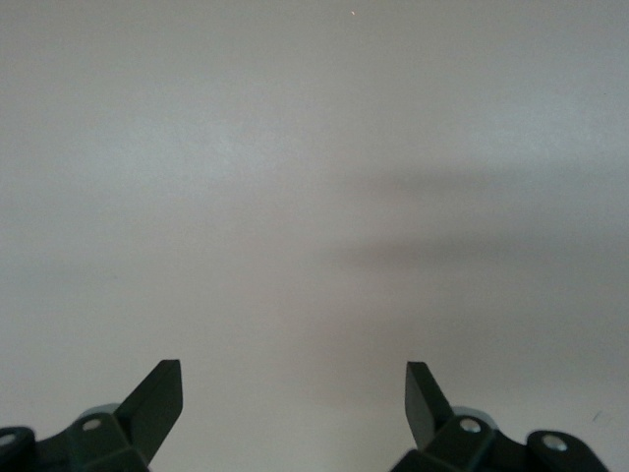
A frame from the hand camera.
Roughly how far is the point at <140, 211> from the point at <504, 193> in the actual scene? Roughly is fine. Spell it out.
Fifty centimetres.
Roughly how far is the point at <78, 190> from the point at <385, 191> in the actual scene? Roughly is fine. Spell it out.
Forty-three centimetres.
Roughly how far is the point at <115, 262> from the point at <573, 91> in the actual scene? Roughly is fine. Spell it out.
Sixty-six centimetres.
Work out how far the point at <573, 91> is from the camera's viewpoint. Roughly is fine. Spell it out.
Forty-eight centimetres.
Tell me the distance between the camera and the point at <385, 191>. Roughly is fine. Spell it out.
Fifty-one centimetres.
Depth estimate for the point at <78, 190>, please. Roughly is fine. Spell it out.
Fifty-three centimetres.
Find the distance between the point at <140, 211> and the camera. Roughly is fine. Spell it out.
Fifty-four centimetres.
